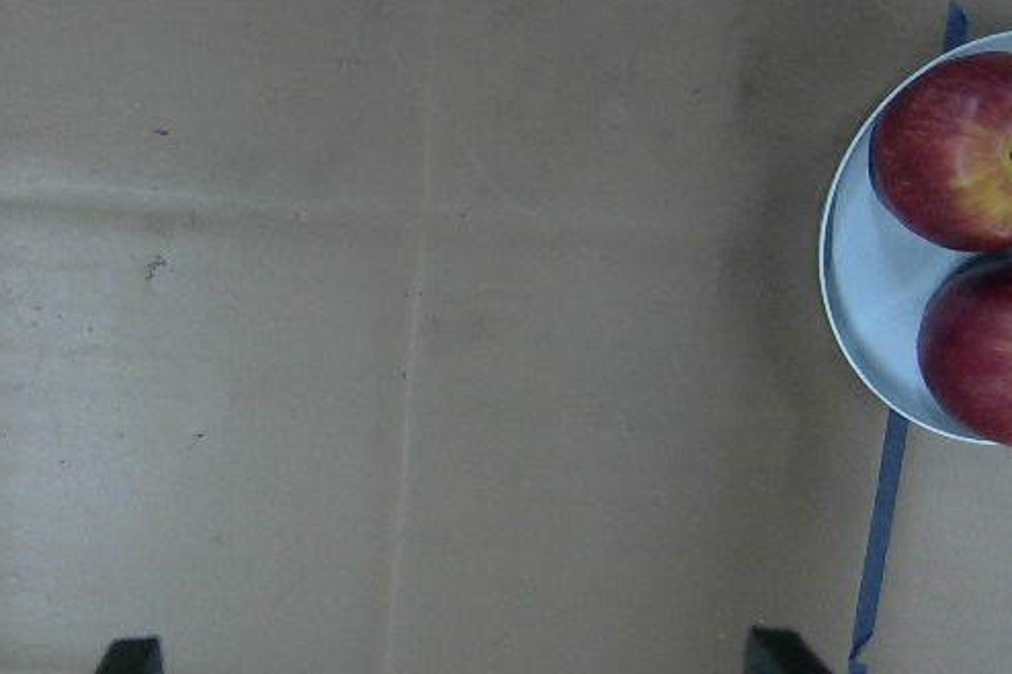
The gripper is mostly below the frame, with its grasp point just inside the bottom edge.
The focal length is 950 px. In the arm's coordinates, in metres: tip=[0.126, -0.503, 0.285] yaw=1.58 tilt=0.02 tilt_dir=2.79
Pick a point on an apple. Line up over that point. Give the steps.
Apple: at (949, 144)
Where the gripper would land: (405, 387)
Offset right in the picture: about 0.206 m
Offset up in the picture: about 0.100 m
Picture right, in the arm's axes = (cos(yaw), sin(yaw)) = (cos(1.58), sin(1.58)) = (-0.009, 1.000)
Picture up, in the arm's axes = (-sin(yaw), cos(yaw)) = (-1.000, -0.009)
Move = offset right * picture right + offset up * picture up = 0.206 * (-0.009, 1.000) + 0.100 * (-1.000, -0.009) = (-0.102, 0.205) m
New position = tip + move = (0.126, -0.503) + (-0.102, 0.205) = (0.024, -0.298) m
Length of the move = sqrt((-0.102)^2 + 0.205^2) = 0.229 m
Already lined up (within 0.02 m)? 0.229 >= 0.02, so no
